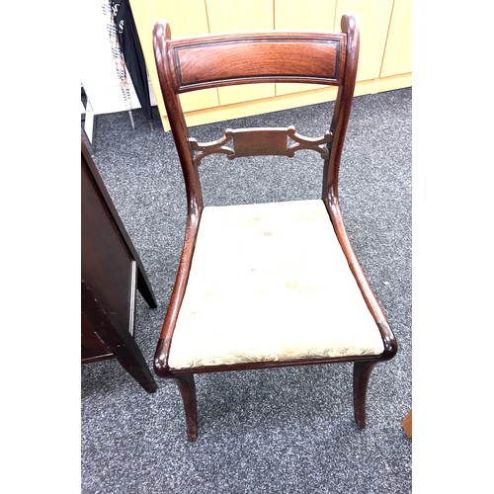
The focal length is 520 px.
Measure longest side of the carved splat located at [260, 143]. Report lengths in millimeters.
325
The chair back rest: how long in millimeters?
408
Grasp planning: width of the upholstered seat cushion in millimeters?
369
